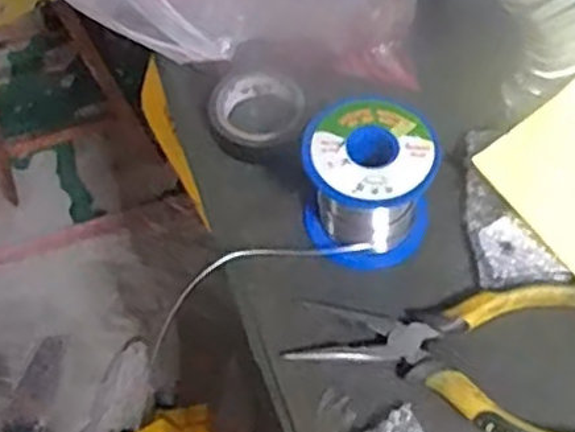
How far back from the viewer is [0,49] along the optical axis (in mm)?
1552

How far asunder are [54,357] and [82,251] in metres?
0.200

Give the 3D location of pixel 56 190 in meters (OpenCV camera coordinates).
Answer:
(-0.403, -0.043, 1.396)

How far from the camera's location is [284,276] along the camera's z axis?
0.403m

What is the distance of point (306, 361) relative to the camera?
384 millimetres

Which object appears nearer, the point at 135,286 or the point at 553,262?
the point at 553,262

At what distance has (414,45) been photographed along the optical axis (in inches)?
19.02

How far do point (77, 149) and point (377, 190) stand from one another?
3.605 ft

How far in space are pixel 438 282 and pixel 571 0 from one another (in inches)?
6.08

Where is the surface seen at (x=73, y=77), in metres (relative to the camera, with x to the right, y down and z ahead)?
(-0.414, -0.269, 1.549)

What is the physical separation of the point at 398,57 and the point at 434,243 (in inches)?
4.77

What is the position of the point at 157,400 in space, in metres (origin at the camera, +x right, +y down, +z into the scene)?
(-0.179, 0.259, 1.103)

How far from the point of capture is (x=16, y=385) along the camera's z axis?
1193 millimetres

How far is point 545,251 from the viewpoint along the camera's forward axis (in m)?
0.392

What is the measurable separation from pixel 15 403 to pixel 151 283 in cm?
28.3

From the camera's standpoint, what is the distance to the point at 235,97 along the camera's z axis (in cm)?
47.2

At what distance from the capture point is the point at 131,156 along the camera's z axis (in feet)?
4.535

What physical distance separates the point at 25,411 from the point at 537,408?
96.7 cm

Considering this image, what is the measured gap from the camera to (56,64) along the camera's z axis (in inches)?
61.79
